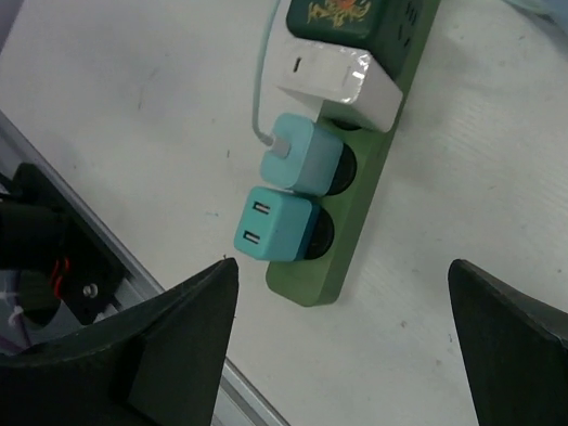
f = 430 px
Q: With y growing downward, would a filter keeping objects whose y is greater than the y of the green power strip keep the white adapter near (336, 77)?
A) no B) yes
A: A) no
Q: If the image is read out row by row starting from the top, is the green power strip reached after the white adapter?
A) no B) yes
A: B) yes
